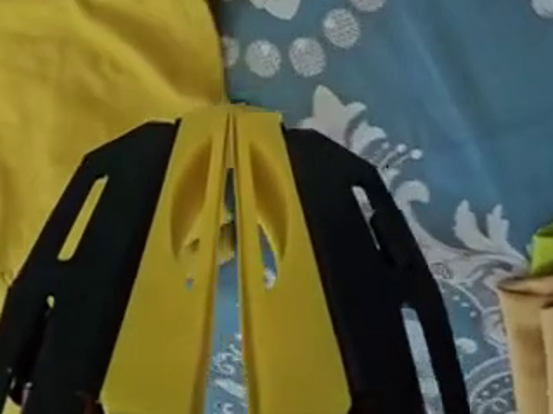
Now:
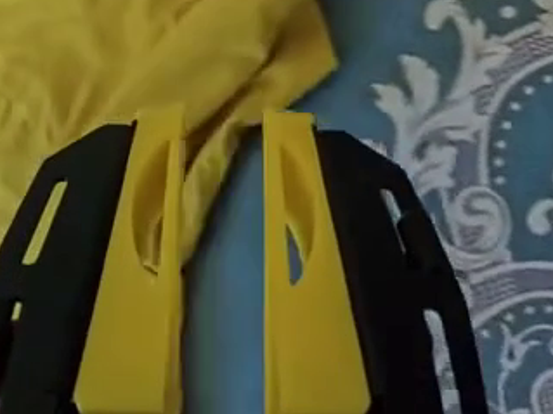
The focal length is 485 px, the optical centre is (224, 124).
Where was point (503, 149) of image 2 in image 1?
hidden
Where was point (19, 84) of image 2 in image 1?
out of view
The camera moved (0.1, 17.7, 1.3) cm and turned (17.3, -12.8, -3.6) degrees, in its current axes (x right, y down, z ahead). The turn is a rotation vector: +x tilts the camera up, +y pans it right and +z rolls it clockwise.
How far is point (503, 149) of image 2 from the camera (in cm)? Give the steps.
In image 1: hidden, so can't triangulate
Estimated depth ≈ 17.7 cm
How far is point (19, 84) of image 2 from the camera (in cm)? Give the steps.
In image 1: out of view, so can't triangulate
Estimated depth ≈ 34.7 cm
